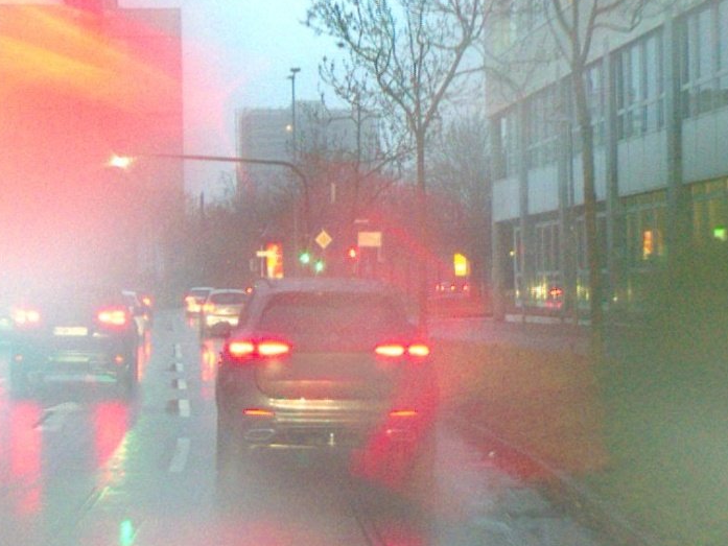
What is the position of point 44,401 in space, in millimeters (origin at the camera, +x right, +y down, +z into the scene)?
(-4708, 1807, 25006)

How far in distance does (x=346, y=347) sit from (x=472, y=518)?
5.28 ft

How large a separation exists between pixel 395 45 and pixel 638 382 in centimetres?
1332

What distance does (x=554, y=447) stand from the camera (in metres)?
13.4

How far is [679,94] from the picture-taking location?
3697cm

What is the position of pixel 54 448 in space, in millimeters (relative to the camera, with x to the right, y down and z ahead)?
(-4552, 2471, 25014)

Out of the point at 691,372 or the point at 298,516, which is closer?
the point at 298,516

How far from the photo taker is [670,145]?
121 ft

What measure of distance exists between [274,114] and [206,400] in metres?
2.21

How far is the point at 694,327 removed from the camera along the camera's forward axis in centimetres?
3587

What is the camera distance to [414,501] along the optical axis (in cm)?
1322

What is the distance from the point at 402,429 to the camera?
43.6ft

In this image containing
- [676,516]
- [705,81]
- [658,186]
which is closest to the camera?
[676,516]

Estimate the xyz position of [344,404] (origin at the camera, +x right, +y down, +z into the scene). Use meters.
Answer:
(-0.15, 0.99, 13.24)

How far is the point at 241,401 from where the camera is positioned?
1329 cm

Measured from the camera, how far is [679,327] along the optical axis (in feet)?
121

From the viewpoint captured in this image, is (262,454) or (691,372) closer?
(262,454)

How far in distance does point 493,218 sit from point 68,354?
13.0 m

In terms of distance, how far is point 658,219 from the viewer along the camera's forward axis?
3997cm

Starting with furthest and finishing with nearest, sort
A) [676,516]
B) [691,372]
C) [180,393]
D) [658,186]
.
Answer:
1. [658,186]
2. [691,372]
3. [180,393]
4. [676,516]

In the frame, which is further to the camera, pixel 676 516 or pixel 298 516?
pixel 298 516

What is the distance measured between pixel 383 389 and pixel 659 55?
26777mm

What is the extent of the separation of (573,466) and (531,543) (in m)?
0.71
